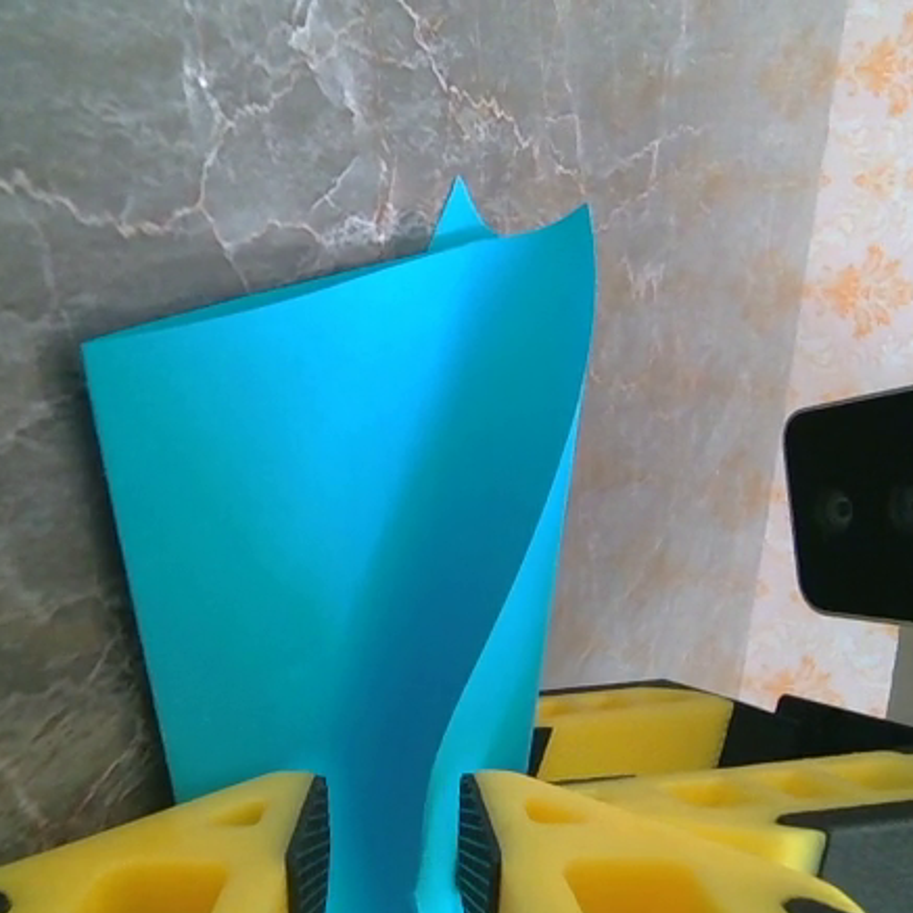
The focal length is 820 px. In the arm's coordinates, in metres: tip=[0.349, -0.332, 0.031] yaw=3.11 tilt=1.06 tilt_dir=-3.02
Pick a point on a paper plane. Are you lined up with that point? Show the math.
Paper plane: at (329, 586)
Where the gripper would land if it went straight down: (346, 790)
Offset right in the picture ≈ 0.004 m
Offset up in the picture ≈ 0.023 m
Picture right, in the arm's axes = (cos(yaw), sin(yaw)) = (cos(3.11), sin(3.11)) = (-1.000, 0.032)
Picture up, in the arm's axes = (-sin(yaw), cos(yaw)) = (-0.032, -1.000)
Move = offset right × picture right + offset up × picture up = 0.004 × (-1.000, 0.032) + 0.023 × (-0.032, -1.000) = (-0.005, -0.023) m
Target = tip + move = (0.349, -0.332) + (-0.005, -0.023) = (0.344, -0.355) m
Distance to move = √((-0.005)² + (-0.023)²) = 0.024 m
Lined up (within 0.02 m)? 0.024 ≥ 0.02, so no
